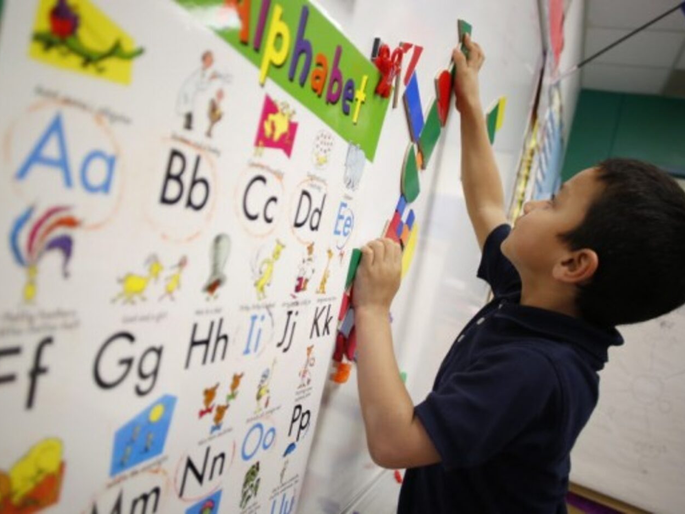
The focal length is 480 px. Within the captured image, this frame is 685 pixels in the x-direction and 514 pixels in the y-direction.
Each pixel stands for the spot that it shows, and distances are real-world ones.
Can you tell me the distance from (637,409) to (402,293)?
5.65 ft

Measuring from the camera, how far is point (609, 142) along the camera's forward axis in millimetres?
3935

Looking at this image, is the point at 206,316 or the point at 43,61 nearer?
the point at 43,61

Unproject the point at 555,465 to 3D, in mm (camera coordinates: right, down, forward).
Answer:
(258, 252, 593)

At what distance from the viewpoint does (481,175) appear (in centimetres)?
89

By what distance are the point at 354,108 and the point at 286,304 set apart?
0.66ft

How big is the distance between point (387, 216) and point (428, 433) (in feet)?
0.89

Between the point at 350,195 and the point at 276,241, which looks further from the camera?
the point at 350,195

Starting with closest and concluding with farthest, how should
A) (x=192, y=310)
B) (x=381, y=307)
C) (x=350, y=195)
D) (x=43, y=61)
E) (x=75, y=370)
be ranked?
(x=43, y=61), (x=75, y=370), (x=192, y=310), (x=350, y=195), (x=381, y=307)

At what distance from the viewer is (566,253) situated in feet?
2.11

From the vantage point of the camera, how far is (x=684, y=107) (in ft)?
12.3

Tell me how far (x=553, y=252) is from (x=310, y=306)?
0.36 m

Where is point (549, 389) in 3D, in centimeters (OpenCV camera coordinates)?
(22, 14, 52)

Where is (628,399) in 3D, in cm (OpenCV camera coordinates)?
(116, 58, 200)

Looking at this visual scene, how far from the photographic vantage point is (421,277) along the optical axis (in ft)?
2.78

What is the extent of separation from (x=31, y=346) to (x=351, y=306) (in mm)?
414

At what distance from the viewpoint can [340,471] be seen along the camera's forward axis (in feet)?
2.33

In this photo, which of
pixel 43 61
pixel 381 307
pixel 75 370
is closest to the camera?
pixel 43 61

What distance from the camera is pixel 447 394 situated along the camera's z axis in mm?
524

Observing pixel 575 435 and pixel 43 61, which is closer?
pixel 43 61

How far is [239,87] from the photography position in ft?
1.05

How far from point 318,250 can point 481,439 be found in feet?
0.83

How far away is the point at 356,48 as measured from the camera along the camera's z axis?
1.46ft
